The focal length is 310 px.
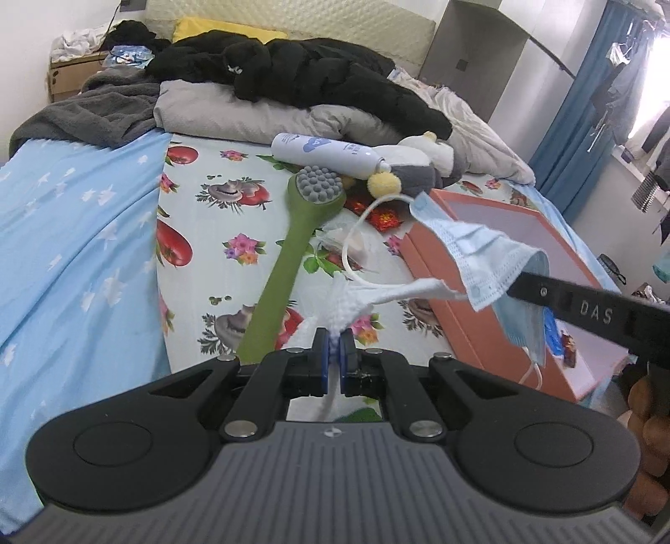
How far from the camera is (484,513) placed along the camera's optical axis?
0.034 meters

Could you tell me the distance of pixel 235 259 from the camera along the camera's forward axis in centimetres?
40.5

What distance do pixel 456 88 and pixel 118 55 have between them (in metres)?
2.319

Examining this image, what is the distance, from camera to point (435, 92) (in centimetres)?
126.3

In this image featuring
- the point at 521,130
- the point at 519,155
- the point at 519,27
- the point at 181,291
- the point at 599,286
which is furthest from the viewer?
the point at 519,155

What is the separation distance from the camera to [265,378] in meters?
0.083

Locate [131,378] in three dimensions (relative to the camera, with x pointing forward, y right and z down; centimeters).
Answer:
(24.6, -19.9, 11.1)

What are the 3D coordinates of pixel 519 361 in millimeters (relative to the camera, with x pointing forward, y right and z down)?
(290, 203, 107)

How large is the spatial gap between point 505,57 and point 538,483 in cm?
246.7

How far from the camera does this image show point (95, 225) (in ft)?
1.167

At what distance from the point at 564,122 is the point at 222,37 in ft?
8.622

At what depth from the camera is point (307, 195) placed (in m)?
0.493

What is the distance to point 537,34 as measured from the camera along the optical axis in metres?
1.342

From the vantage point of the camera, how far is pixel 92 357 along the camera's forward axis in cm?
24.1

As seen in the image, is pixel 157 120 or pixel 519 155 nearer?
pixel 157 120

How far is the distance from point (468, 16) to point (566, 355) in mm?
2381

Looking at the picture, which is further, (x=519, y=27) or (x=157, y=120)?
(x=519, y=27)

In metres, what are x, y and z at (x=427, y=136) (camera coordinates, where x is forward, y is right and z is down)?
(0.631, 0.205, -0.282)

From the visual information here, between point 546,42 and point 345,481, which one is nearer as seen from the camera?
point 345,481

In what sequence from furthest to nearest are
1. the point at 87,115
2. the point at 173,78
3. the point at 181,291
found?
the point at 173,78 > the point at 87,115 > the point at 181,291

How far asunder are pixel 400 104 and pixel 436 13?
5.936 feet

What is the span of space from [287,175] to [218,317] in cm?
34.6

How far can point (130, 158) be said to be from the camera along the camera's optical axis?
0.494 meters
